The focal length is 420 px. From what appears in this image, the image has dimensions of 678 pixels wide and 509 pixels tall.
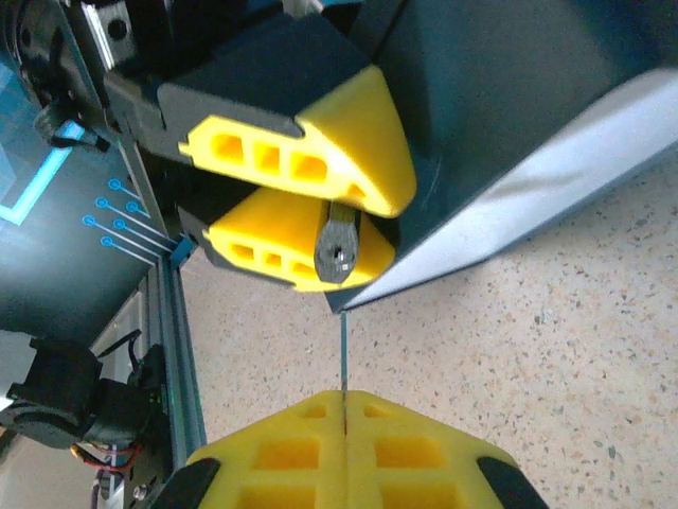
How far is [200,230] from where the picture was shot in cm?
15.1

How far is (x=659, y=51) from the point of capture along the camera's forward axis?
84 millimetres

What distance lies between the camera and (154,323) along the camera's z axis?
0.60 metres

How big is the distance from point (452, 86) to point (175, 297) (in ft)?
1.85

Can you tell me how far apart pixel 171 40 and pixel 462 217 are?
0.10 m

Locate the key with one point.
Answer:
[342,354]

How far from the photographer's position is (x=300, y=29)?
0.12m

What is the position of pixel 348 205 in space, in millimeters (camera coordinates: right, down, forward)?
(2, -15, 120)

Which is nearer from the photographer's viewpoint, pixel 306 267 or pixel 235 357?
pixel 306 267

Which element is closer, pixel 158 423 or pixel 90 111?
pixel 90 111

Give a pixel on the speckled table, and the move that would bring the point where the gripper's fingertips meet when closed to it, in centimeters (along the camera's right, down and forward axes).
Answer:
(572, 350), offset (11.9, 1.3, 12.0)

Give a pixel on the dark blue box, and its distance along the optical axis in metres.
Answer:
[498,107], 0.106 metres

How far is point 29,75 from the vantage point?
15.0 centimetres

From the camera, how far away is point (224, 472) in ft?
0.20

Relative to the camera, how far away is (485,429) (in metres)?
0.22

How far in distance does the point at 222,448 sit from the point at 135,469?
1.494 ft

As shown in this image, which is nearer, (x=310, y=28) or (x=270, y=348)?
(x=310, y=28)

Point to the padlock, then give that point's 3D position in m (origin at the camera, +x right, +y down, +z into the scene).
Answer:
[339, 247], at (0.000, -0.003, 0.125)

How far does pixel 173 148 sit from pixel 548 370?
0.21m

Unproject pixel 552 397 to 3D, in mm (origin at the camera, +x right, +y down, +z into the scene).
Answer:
(108, 70, 209)

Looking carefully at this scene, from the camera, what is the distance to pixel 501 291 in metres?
0.26
